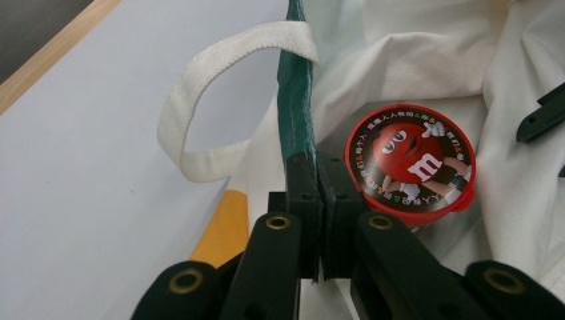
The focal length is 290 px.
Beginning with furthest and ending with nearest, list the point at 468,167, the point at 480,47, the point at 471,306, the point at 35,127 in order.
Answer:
the point at 35,127 → the point at 480,47 → the point at 468,167 → the point at 471,306

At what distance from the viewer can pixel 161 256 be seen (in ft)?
0.719

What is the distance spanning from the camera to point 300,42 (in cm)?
11.7

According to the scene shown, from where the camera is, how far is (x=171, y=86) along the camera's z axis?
11.51 inches

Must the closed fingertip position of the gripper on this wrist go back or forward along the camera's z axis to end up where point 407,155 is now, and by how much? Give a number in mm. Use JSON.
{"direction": "forward", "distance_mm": 32}

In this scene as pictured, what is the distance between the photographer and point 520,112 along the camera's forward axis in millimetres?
187

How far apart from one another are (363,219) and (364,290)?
0.017 m

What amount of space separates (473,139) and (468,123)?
1.4cm

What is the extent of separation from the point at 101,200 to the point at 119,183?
0.020 meters

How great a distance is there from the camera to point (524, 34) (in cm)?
19.3

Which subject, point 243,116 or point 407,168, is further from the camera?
point 243,116

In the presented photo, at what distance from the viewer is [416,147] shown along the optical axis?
14.6cm

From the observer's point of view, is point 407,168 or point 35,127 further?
point 35,127

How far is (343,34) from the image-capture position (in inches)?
8.13

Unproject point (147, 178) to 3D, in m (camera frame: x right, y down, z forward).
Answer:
(-0.118, 0.015, 0.251)

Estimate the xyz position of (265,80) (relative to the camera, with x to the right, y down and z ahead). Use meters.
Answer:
(-0.016, -0.076, 0.277)

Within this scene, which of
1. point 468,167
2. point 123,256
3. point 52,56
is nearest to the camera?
point 468,167

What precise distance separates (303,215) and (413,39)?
167mm

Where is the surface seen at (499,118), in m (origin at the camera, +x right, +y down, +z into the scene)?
(0.143, -0.028, 0.189)

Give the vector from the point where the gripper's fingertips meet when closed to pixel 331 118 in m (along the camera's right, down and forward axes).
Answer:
(0.020, -0.033, 0.062)

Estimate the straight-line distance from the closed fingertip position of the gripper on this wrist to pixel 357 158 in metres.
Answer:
0.048

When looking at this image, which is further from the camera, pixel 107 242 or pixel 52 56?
pixel 52 56

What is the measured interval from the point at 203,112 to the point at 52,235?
16.3cm

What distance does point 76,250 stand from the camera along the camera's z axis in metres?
0.232

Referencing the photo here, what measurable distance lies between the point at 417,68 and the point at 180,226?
0.212 meters

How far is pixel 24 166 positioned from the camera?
27.6 cm

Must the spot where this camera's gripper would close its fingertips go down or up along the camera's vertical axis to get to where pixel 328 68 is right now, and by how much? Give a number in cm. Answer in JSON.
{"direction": "up", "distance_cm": 6.8}
